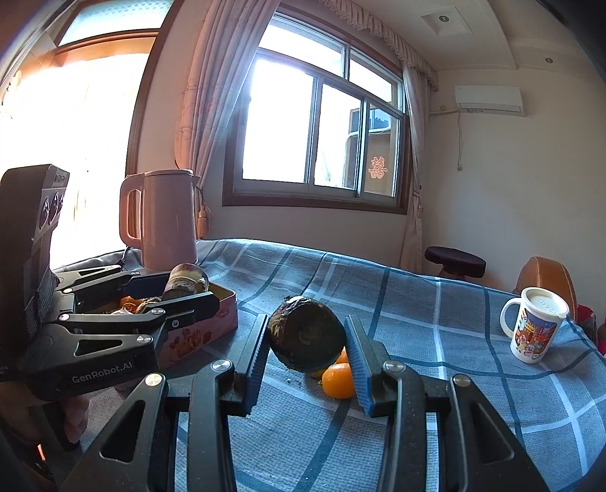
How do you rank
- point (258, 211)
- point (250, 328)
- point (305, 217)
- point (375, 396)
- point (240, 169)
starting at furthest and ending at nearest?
point (305, 217) → point (258, 211) → point (240, 169) → point (250, 328) → point (375, 396)

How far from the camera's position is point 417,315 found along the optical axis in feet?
1.15

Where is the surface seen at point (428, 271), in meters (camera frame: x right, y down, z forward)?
(1.287, 0.112, 2.190)

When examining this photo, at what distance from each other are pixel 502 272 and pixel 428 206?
1.08 metres

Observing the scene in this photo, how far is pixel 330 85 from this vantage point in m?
1.41

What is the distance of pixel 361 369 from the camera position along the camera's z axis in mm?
80

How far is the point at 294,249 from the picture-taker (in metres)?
0.50

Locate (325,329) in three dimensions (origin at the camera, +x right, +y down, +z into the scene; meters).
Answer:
(0.009, 0.032, 0.106)

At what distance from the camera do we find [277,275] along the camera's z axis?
1.469ft

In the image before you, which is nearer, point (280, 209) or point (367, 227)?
point (280, 209)

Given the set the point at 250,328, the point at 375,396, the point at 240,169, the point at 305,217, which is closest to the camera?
the point at 375,396

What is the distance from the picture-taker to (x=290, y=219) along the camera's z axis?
4.845 ft

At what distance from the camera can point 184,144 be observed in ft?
2.97

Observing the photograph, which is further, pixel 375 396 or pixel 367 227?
pixel 367 227

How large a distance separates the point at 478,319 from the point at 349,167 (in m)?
1.73

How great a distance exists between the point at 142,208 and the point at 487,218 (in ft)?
8.38

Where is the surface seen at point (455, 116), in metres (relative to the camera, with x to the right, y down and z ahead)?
(1.623, -1.571, 1.772)

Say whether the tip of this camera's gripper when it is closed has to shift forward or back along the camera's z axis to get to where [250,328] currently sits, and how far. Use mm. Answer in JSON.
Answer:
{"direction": "forward", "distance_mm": 174}

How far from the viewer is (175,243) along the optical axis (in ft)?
1.47

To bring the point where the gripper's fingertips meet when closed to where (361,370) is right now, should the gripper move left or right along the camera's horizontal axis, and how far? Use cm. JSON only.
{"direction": "right", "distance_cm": 2.0}

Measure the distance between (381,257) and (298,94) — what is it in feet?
5.32

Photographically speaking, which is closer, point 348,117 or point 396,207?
point 348,117

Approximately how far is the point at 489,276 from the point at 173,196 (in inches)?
99.69

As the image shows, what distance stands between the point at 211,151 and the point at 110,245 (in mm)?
749

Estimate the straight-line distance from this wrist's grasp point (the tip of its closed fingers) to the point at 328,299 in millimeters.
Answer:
268

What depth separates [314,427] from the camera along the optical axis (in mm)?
163

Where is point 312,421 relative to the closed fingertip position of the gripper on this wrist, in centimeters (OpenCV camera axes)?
(0.5, 10.4, 4.0)
